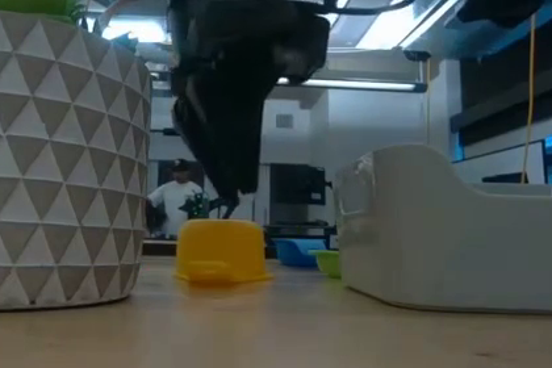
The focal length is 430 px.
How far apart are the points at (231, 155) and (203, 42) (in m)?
0.073
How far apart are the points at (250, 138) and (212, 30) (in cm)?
7.5
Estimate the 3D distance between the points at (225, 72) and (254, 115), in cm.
3.4
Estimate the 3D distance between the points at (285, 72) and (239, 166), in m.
0.114
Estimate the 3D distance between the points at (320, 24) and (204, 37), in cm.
12.3
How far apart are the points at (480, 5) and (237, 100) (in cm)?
25.6
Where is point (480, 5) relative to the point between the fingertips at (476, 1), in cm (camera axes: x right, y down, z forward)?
1.6, -0.6, 2.1
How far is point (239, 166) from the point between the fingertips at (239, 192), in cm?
3.7
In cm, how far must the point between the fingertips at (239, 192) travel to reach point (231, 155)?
4.3
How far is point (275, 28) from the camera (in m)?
0.217
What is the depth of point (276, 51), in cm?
30.9
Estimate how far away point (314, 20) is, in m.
0.298
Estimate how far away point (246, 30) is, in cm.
21.5
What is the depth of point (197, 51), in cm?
22.8
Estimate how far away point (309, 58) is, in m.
0.310
